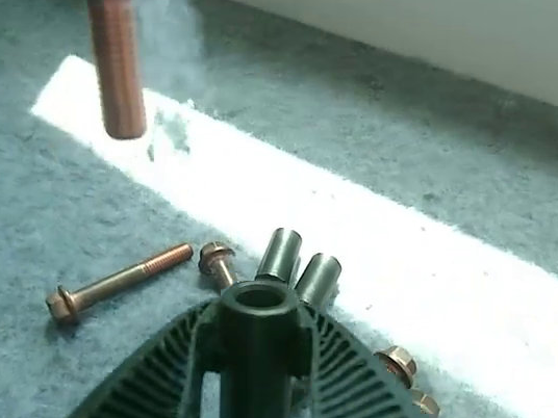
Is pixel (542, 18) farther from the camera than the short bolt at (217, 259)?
yes
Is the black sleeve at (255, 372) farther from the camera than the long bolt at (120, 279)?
no
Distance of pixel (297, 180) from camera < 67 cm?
yes
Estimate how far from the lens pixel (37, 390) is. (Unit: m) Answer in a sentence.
The estimated depth of pixel (37, 390) from the camera is 0.201 m.
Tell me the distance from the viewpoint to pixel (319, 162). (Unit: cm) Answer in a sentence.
Along the camera's viewing axis, pixel (319, 162) is 32.5 cm out.
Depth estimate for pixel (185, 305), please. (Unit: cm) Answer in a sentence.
The range from the camera to pixel (185, 305) is 23.5 cm.
